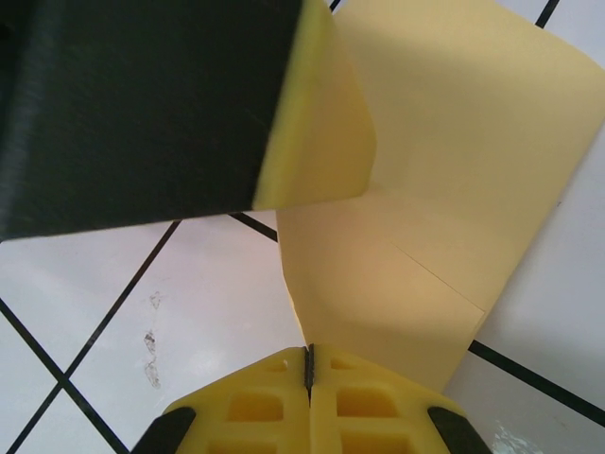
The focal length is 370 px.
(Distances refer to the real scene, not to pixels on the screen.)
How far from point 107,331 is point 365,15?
0.636 feet

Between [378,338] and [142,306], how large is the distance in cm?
10.3

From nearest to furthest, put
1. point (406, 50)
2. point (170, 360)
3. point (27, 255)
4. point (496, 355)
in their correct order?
point (496, 355) → point (170, 360) → point (406, 50) → point (27, 255)

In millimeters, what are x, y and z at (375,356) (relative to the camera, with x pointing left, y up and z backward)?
(-25, -42, -125)

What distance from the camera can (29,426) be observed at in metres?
0.16

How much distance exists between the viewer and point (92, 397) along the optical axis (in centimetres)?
15.3

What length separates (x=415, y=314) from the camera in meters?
0.13

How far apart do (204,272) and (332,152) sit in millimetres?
101

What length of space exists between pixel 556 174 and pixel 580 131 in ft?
0.06

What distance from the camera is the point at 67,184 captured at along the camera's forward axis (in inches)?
1.88

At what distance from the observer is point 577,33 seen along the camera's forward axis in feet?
0.49

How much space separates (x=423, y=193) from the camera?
14.2 cm

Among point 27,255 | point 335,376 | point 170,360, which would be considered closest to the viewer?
point 335,376

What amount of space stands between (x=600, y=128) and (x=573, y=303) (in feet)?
0.21

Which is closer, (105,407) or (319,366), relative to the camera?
(319,366)

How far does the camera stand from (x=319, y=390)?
0.227ft

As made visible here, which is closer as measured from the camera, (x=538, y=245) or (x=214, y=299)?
(x=538, y=245)

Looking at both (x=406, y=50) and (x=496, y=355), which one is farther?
(x=406, y=50)

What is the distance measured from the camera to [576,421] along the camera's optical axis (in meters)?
0.10

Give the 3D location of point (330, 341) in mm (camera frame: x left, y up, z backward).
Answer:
(-10, -39, -133)

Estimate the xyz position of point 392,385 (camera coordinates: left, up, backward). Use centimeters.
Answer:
(-1.7, -2.9, -7.1)

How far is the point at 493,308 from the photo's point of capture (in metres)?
0.12

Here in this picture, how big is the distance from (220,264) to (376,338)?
7.2 centimetres
